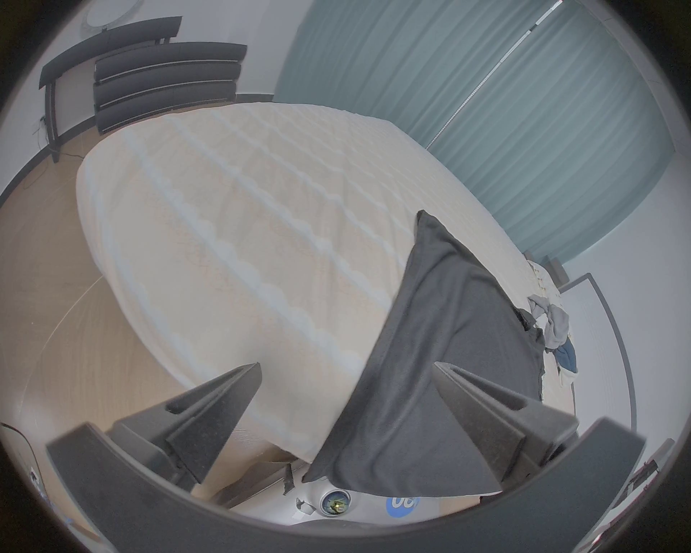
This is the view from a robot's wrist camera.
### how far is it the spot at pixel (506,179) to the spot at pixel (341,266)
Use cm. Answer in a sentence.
The spot at pixel (506,179) and the spot at pixel (341,266) are 170.1 centimeters apart.

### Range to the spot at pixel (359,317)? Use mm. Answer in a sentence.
The spot at pixel (359,317) lies at roughly 175 millimeters from the camera.

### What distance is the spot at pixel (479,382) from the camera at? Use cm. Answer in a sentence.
The spot at pixel (479,382) appears at a camera distance of 6.1 centimeters.

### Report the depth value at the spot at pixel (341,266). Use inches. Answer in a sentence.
The estimated depth of the spot at pixel (341,266) from the camera is 7.6 inches.

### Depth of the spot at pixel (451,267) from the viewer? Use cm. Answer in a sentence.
Measured from the camera, the spot at pixel (451,267) is 29.3 centimeters away.

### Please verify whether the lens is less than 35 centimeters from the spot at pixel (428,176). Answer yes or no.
No.

